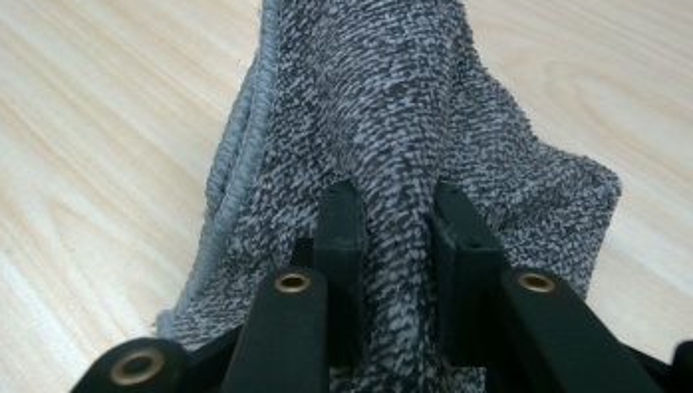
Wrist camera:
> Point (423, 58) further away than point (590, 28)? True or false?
false
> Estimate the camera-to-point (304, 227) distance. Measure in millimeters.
107
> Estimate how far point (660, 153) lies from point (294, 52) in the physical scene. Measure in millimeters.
165
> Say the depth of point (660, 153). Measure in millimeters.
184
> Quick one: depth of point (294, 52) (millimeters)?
120
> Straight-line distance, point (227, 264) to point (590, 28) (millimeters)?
216
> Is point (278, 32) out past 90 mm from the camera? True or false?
true
